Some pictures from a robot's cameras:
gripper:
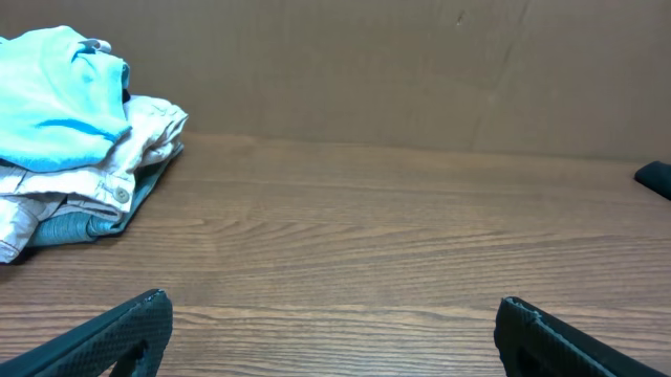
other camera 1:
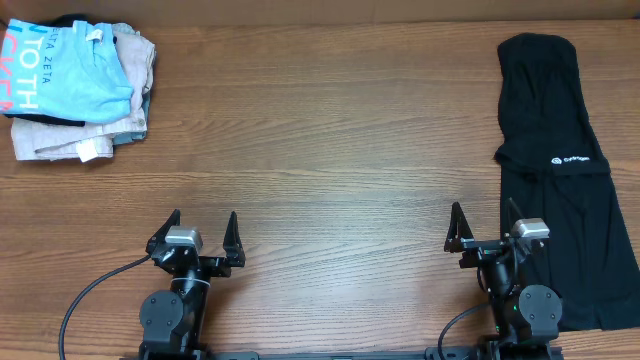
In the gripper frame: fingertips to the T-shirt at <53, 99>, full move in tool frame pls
25.7 cm left, 1.0 cm up, 23.8 cm forward
